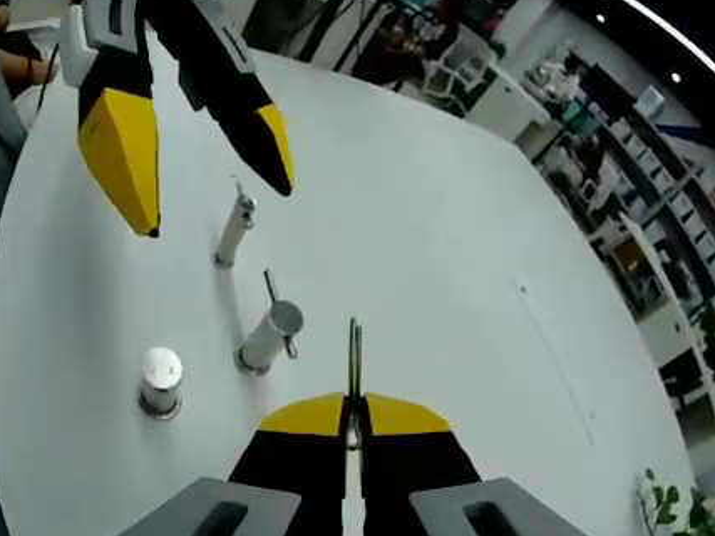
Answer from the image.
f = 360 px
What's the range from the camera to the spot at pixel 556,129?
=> Looking through the camera, the spot at pixel 556,129 is about 3179mm away.
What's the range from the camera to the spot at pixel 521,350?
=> Looking through the camera, the spot at pixel 521,350 is about 390mm away.
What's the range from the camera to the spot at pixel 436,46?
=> Looking through the camera, the spot at pixel 436,46 is about 1956mm away.
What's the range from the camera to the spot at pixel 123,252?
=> Looking through the camera, the spot at pixel 123,252 is about 209mm away.
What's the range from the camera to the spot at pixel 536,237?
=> Looking through the camera, the spot at pixel 536,237 is about 634mm away.
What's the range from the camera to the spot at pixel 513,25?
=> Looking through the camera, the spot at pixel 513,25 is about 4284mm away.
